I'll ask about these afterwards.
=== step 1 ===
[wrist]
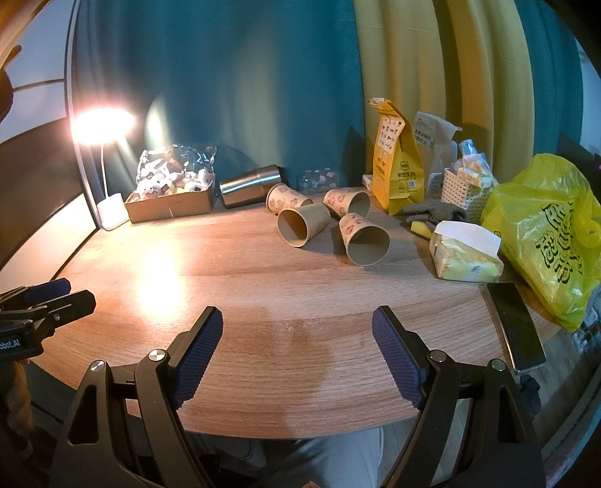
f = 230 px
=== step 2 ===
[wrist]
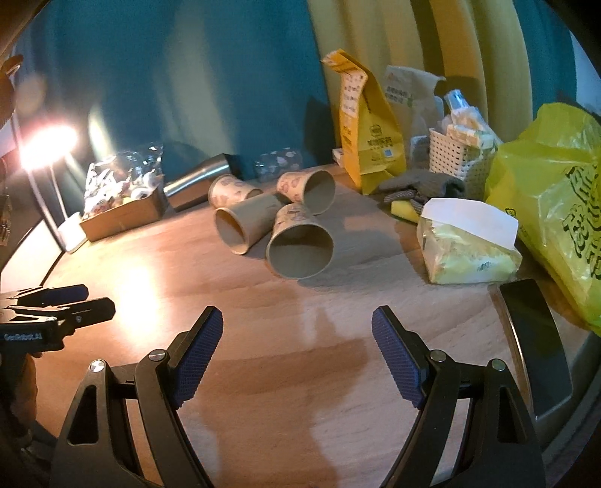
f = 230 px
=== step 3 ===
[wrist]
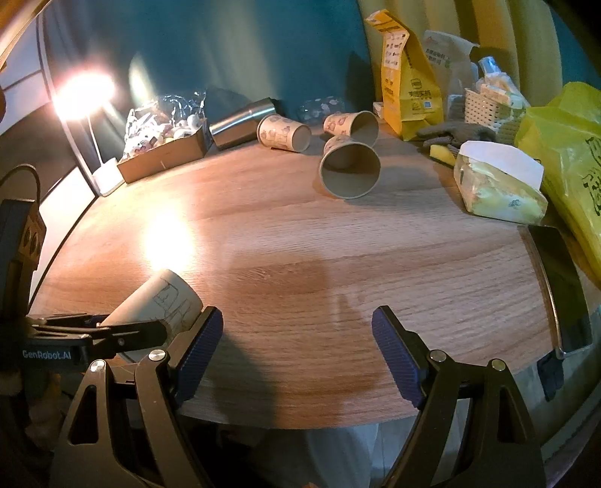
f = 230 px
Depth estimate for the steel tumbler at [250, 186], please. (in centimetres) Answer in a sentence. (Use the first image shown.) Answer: The steel tumbler at [250, 186] appears at a camera distance of 54.9 centimeters.
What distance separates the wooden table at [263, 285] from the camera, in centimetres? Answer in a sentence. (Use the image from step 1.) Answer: From the lens, the wooden table at [263, 285] is about 33.9 centimeters away.
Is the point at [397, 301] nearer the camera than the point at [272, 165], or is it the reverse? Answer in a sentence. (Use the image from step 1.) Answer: The nearer to the camera, of the point at [397, 301] and the point at [272, 165], is the point at [397, 301].
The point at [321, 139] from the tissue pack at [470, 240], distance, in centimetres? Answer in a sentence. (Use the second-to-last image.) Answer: The vector from the point at [321, 139] to the tissue pack at [470, 240] has a length of 44.7 centimeters.
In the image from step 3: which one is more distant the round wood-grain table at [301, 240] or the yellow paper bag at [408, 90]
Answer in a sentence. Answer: Between the round wood-grain table at [301, 240] and the yellow paper bag at [408, 90], the object deeper in the scene is the yellow paper bag.
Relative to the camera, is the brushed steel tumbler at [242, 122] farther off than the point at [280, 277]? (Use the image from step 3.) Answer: Yes
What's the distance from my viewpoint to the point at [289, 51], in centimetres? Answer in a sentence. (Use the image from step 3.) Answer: The distance between the lens and the point at [289, 51] is 39.7 centimeters.
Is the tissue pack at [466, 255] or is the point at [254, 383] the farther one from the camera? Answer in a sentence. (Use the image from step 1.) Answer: Of the pair the tissue pack at [466, 255] and the point at [254, 383], the one farther out is the tissue pack at [466, 255].
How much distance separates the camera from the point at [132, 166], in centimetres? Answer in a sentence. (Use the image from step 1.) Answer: The scene depth at the point at [132, 166] is 52.5 centimeters.
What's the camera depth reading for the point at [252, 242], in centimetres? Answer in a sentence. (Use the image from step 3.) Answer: The range from the camera to the point at [252, 242] is 25.5 centimeters.
